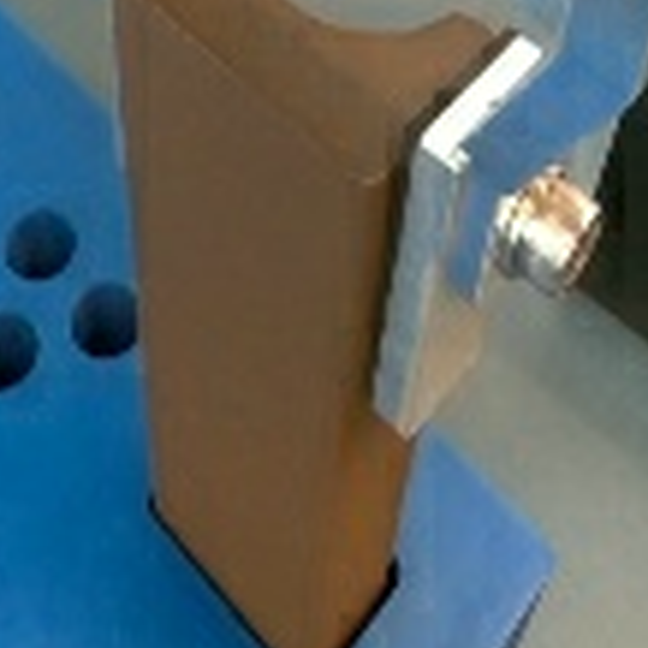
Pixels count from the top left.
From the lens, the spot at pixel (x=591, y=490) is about 27 cm away.
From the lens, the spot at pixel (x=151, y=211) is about 15 cm away.
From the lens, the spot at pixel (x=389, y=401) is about 14 cm away.
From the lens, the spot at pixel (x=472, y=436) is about 27 cm away.
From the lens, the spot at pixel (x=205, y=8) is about 13 cm away.
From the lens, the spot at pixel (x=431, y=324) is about 13 cm away.
